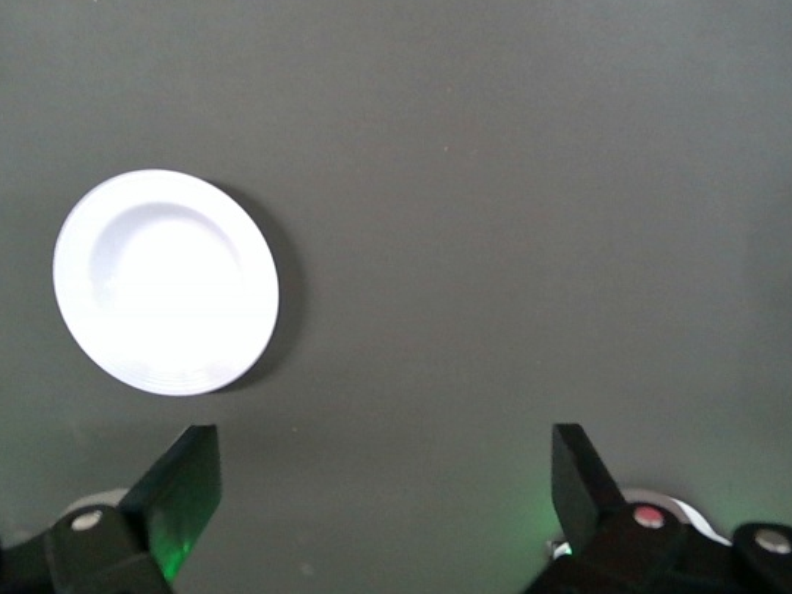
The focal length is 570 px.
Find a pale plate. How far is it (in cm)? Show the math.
Position in the image: (166, 282)
Endpoints: (81, 198), (250, 367)
Size in the image = √((250 - 81)² + (367 - 198)²) = 239 px
Real size ≈ 22.3 cm
Depth = focal length · real size / size in the image = 570 · 22.3 / 239 = 53.2 cm
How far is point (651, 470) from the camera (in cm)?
57.2
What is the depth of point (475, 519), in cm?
59.7
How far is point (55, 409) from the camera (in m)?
0.610
